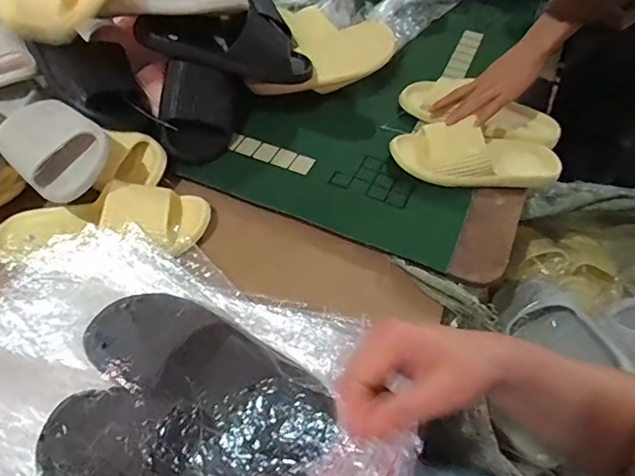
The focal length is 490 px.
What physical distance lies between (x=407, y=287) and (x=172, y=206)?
12.96 inches

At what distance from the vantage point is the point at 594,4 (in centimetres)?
63.1

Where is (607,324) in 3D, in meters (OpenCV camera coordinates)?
(0.411, 0.123, 0.703)

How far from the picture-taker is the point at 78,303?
0.53 meters

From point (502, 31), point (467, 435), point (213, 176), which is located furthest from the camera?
point (502, 31)

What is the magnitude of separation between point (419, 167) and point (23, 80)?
60.0 cm

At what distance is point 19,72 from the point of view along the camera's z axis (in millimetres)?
705

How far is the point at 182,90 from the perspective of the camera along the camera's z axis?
700mm

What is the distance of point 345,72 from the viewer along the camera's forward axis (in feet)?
2.92

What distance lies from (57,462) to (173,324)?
5.82 inches

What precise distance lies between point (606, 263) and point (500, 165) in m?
0.32

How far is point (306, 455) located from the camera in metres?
0.37

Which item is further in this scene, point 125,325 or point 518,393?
point 125,325

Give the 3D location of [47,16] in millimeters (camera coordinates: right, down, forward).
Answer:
(-347, -285, 615)

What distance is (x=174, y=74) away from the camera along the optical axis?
708 millimetres

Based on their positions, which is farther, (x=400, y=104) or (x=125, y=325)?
(x=400, y=104)

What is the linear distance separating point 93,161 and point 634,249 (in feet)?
2.81

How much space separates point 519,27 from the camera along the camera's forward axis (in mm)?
1054

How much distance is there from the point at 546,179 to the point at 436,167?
161mm

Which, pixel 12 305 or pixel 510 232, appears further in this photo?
pixel 510 232

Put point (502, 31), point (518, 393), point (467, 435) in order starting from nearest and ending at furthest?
1. point (518, 393)
2. point (467, 435)
3. point (502, 31)

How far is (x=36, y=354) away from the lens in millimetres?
496

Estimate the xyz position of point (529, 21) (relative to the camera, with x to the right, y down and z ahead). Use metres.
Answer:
(0.447, -0.458, 1.039)
